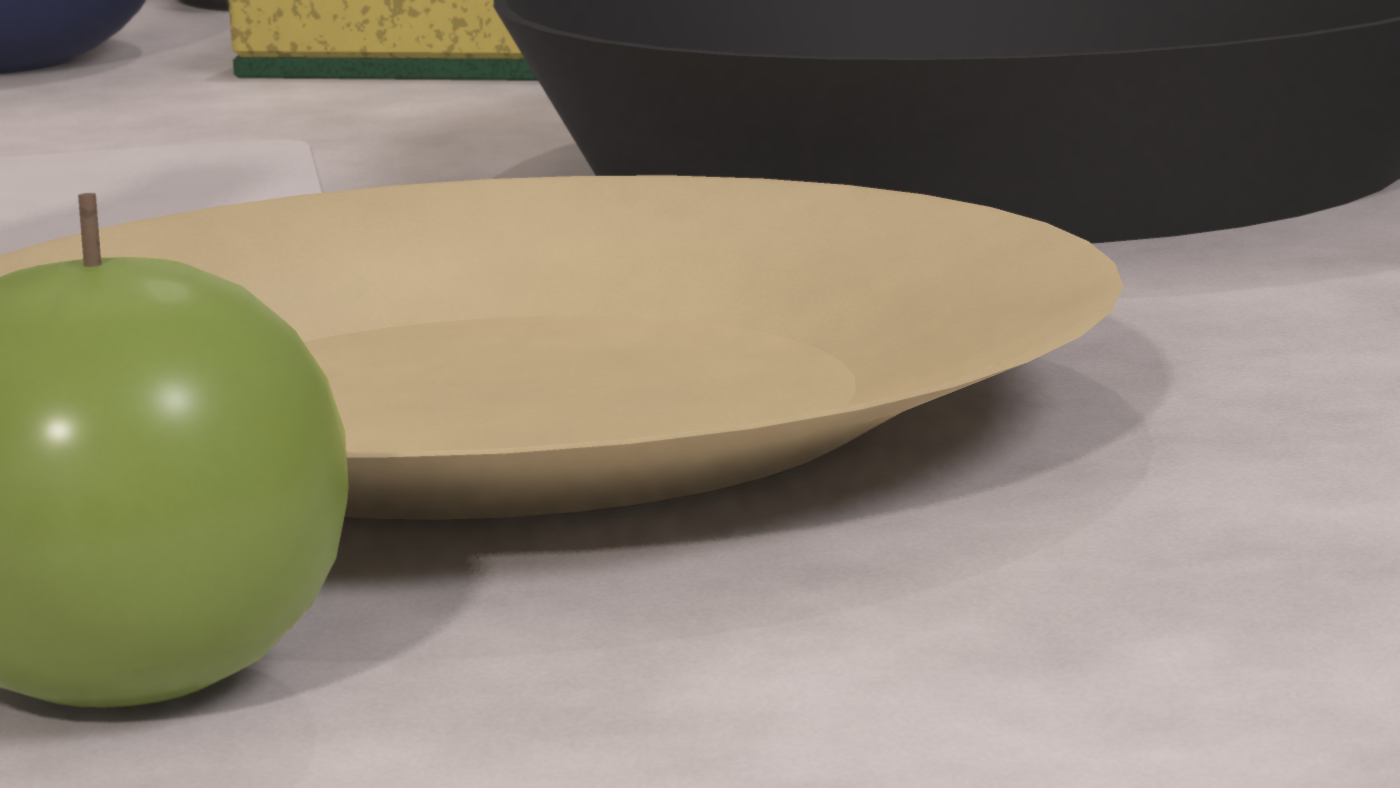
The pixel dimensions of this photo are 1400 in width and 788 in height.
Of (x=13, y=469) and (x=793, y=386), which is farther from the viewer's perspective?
(x=793, y=386)

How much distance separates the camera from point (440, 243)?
79.5cm

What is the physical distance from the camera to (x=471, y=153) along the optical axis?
0.979m

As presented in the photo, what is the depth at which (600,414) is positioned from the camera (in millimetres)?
694

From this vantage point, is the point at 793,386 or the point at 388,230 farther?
the point at 388,230

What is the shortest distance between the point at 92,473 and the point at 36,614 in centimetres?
2.2

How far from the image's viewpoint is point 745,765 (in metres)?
0.527

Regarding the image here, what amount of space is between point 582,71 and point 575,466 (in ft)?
0.877

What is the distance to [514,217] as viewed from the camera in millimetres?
802

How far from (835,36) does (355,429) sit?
1.184 feet

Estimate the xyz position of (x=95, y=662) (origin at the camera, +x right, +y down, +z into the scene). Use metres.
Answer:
(-0.083, 0.037, 0.539)

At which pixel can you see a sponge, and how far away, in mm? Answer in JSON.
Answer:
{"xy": [373, 40], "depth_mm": 1093}

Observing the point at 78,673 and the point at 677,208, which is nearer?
the point at 78,673

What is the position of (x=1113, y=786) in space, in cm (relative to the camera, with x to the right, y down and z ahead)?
(5.4, 5.1, 51.3)

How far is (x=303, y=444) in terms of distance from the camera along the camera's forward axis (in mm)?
546

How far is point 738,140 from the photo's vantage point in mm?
846

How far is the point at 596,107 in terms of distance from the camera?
0.876 meters

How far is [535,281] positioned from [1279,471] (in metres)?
0.184
